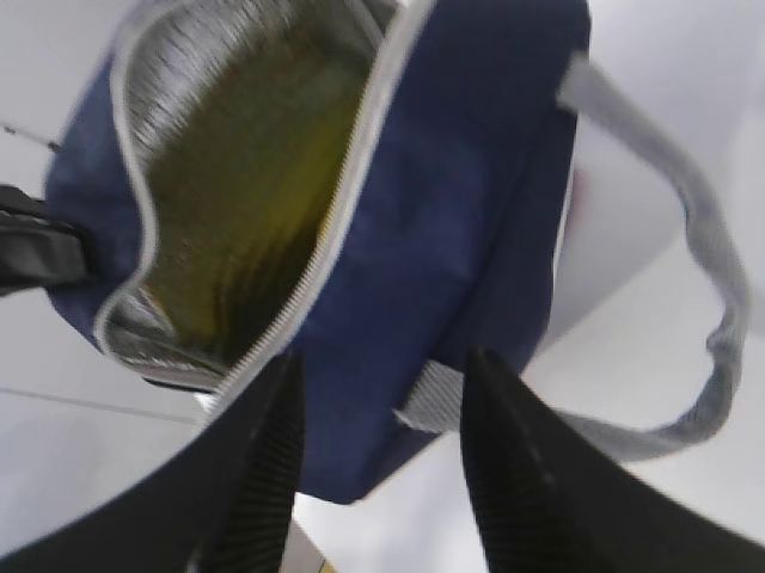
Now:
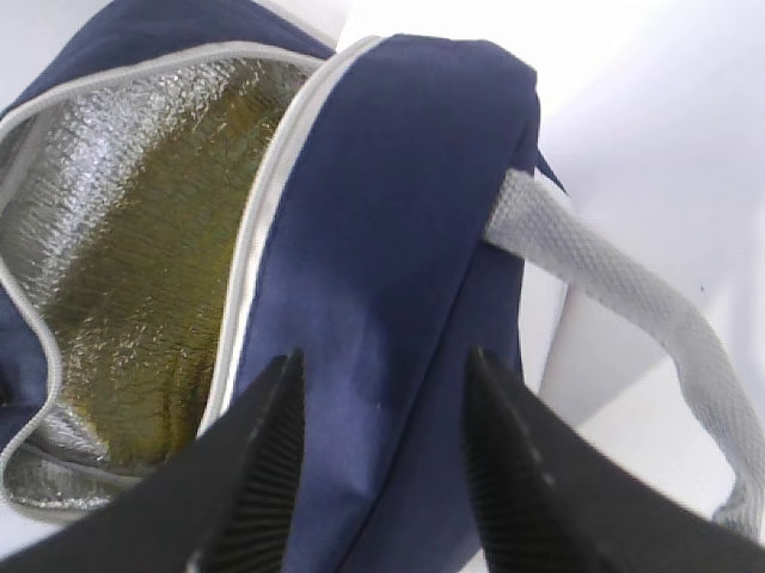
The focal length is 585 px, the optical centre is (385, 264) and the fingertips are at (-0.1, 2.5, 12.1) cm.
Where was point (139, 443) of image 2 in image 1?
[196, 329]
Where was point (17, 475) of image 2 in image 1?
[112, 337]
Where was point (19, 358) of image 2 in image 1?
[118, 230]
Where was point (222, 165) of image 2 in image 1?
[282, 87]
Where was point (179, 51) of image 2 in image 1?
out of view
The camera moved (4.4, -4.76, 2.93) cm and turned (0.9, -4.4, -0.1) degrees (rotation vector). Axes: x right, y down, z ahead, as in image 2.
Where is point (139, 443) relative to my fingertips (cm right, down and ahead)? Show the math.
Same point in image 1: (196, 329)
Lens distortion: small
Without the rotation = (196, 329) rotated by (-0.9, 4.4, 0.1) degrees = (244, 337)
Parallax in y = 337 - 443 = -106 px
Pixels from centre = 337 - 264 = 73 px
Depth = (focal length * move down - pixels from centre * move ahead) / parallax = (585 * (-4.76) - 73 * 2.93) / (-106) = (-2784.6 - 213.89) / (-106) = -2998.49 / (-106) = 28.3 cm
Right of the camera: about -11.7 cm
Down from the camera: about 8.6 cm
Offset = (right, down, depth) - fingertips = (-11.7, 8.6, 28.3) - (-0.1, 2.5, 12.1) = (-11.6, 6.1, 16.2) cm
Between the fingers? no
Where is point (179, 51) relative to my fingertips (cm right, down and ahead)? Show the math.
Same point in image 1: out of view, so can't triangulate
Depth: about 19.7 cm
Right of the camera = (x - centre x) * depth / focal length = (179 - 385) * 19.7 / 585 = -6.9 cm
Down from the camera = (y - centre y) * depth / focal length = (51 - 264) * 19.7 / 585 = -7.2 cm
Offset = (right, down, depth) - fingertips = (-6.9, -7.2, 19.7) - (-0.1, 2.5, 12.1) = (-6.8, -9.7, 7.6) cm
Between the fingers? no
